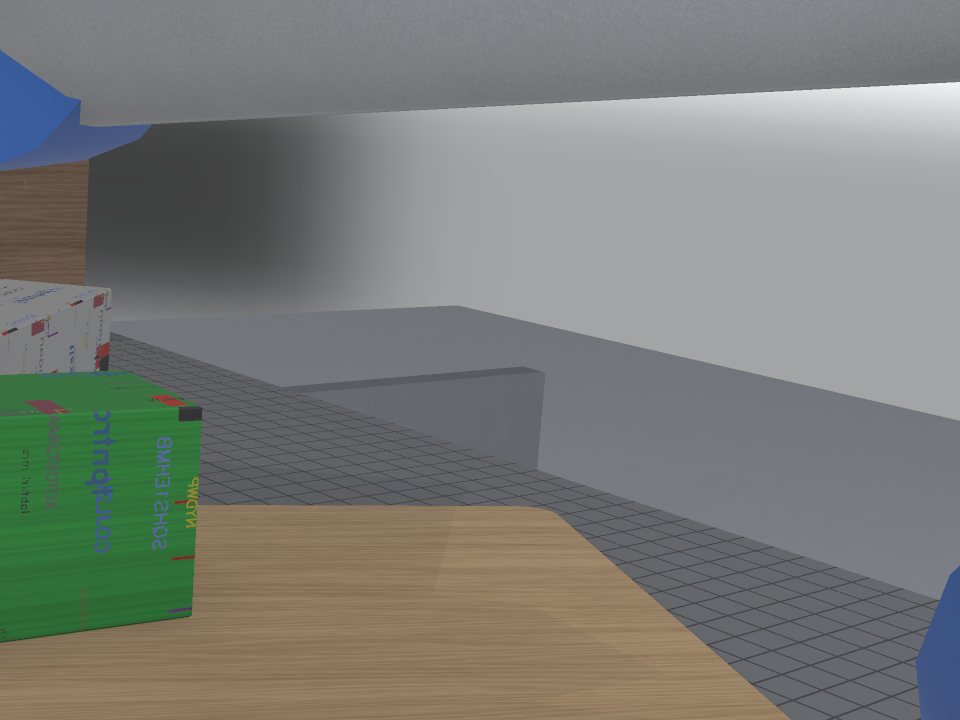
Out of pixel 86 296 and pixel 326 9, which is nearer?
pixel 326 9

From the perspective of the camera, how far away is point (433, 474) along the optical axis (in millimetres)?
809

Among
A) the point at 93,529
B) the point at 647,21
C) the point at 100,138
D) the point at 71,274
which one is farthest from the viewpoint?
the point at 71,274

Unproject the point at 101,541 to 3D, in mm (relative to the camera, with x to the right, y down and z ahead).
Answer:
(-130, 62, 541)

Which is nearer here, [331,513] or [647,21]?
[647,21]

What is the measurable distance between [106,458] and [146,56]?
0.784ft

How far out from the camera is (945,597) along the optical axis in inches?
10.94

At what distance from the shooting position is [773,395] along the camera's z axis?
5.295 m

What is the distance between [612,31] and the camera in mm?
261

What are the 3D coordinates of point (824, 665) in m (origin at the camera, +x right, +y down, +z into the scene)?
(0.126, 0.111, 0.574)

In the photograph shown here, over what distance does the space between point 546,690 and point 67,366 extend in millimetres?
292

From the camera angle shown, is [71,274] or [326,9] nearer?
[326,9]

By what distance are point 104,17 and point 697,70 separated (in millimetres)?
133

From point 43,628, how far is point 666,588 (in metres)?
0.253

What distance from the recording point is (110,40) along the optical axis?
328mm

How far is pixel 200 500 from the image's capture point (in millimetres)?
725

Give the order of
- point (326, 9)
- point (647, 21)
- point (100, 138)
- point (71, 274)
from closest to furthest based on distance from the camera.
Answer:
point (647, 21) < point (326, 9) < point (100, 138) < point (71, 274)

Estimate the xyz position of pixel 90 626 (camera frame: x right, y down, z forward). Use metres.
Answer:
(-0.135, 0.092, 0.545)

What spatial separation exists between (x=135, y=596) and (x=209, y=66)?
282 millimetres

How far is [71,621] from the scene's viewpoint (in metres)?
0.541

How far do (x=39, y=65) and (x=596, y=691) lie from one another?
0.287m

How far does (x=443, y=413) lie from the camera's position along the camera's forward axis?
2775 millimetres

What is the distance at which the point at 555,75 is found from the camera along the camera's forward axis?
10.91 inches
